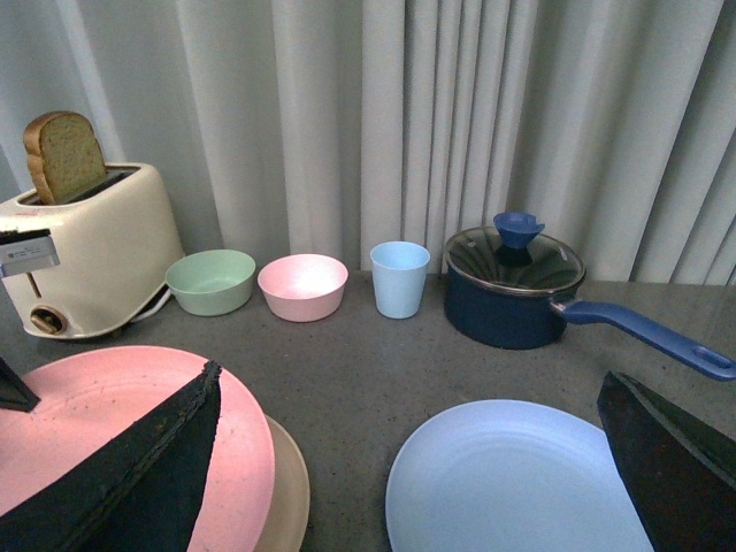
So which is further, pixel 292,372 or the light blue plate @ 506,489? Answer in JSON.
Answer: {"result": "pixel 292,372"}
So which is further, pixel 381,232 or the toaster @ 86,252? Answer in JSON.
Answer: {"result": "pixel 381,232"}
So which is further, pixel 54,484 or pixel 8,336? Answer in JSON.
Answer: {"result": "pixel 8,336"}
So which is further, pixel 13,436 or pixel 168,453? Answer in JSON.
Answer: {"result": "pixel 13,436"}
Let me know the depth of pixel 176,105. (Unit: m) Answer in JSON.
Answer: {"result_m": 0.617}
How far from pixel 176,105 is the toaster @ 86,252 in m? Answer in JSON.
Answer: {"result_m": 0.248}
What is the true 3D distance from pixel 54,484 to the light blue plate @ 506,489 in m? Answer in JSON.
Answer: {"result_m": 0.376}
